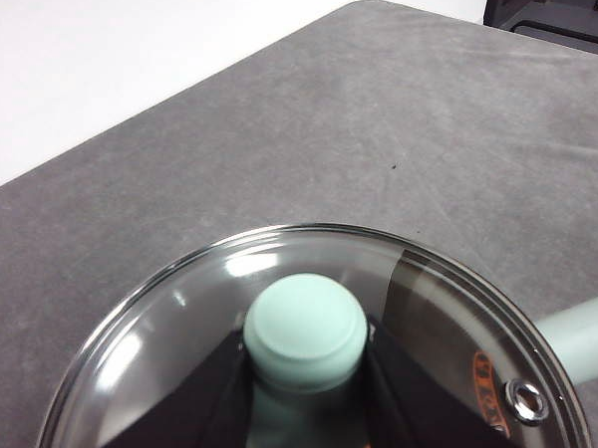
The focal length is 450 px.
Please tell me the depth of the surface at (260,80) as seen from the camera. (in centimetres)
~57.8 centimetres
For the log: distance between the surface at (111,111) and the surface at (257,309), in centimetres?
~46.3 centimetres
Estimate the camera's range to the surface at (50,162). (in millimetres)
~471 millimetres
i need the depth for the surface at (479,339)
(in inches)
~6.0 inches
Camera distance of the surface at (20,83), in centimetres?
~42.5 centimetres
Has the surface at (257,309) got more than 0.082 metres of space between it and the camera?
yes
